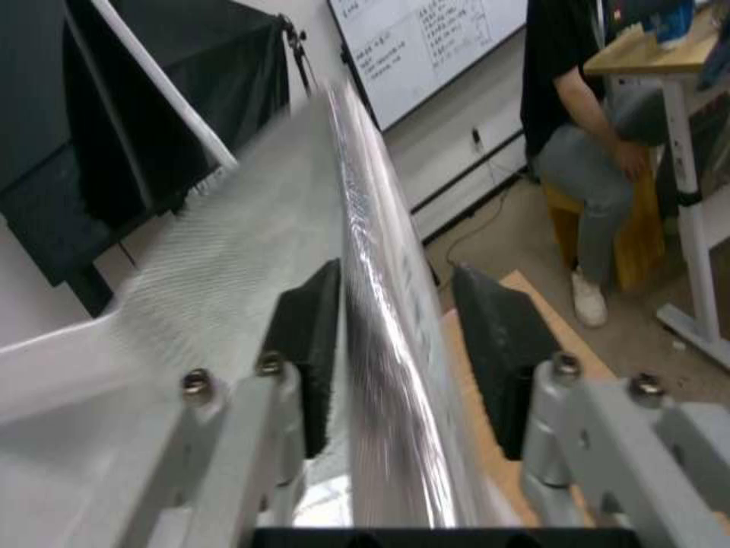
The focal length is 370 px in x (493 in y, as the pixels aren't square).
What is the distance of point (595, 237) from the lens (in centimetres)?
132.5

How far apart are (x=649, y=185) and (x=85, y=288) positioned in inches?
69.61

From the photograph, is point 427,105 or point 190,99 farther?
point 427,105

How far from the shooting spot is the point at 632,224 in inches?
55.49

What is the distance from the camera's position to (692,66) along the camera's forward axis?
74.0cm

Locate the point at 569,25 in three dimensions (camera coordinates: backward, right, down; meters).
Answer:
(-1.243, 0.692, -0.643)

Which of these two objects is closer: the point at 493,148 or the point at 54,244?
the point at 54,244

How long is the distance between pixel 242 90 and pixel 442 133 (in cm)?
178.3

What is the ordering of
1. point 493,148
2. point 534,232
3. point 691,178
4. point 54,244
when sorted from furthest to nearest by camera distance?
1. point 493,148
2. point 534,232
3. point 691,178
4. point 54,244

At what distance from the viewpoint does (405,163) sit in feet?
8.614

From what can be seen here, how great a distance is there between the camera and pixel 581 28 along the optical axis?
1233mm

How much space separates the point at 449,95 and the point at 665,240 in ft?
4.757

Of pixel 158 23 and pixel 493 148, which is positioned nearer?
pixel 158 23

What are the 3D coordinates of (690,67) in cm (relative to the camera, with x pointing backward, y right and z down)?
(-74.3, 65.9, -32.0)

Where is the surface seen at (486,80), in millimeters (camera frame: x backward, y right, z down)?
(-2525, 821, -1014)

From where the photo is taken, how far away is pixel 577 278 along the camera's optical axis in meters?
1.541

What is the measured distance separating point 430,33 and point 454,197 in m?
0.886

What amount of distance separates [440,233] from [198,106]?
2.063 meters

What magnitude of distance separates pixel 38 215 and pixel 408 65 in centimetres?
195.9

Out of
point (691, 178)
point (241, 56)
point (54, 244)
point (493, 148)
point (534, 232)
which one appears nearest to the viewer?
point (54, 244)

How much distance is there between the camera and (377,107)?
7.376 feet

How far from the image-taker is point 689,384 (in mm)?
1130

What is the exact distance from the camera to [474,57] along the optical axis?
7.414 ft
